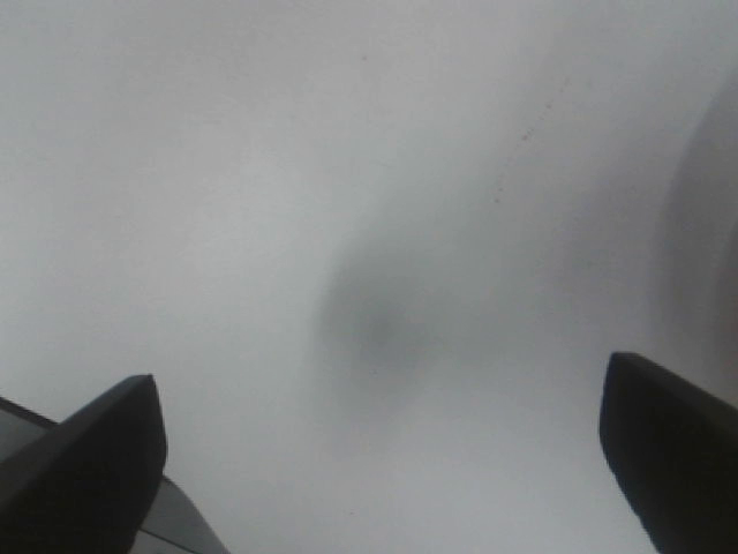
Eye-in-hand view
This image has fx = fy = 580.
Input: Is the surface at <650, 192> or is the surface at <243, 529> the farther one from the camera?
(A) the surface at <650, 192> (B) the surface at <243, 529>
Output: (B) the surface at <243, 529>
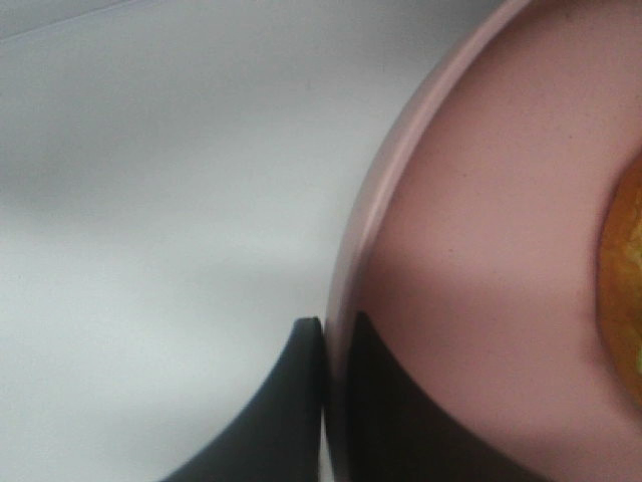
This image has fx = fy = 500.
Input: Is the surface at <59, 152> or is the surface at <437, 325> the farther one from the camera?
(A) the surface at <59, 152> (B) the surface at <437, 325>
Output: (A) the surface at <59, 152>
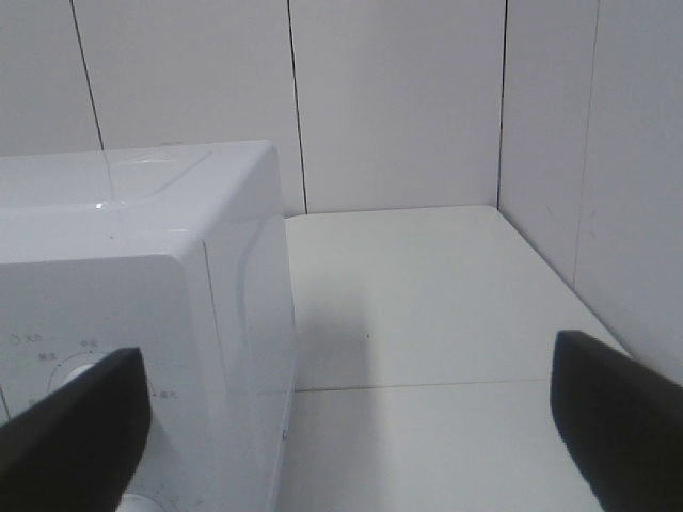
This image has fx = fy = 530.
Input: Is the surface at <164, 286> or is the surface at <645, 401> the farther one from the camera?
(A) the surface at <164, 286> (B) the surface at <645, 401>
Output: (A) the surface at <164, 286>
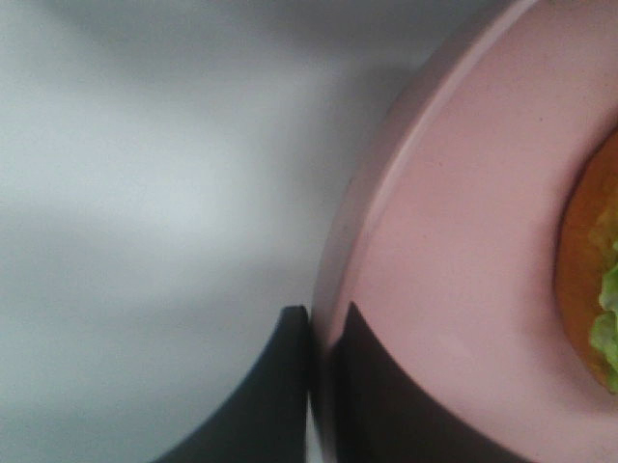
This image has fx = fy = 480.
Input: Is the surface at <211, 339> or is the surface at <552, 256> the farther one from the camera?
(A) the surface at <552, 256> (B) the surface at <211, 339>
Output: (B) the surface at <211, 339>
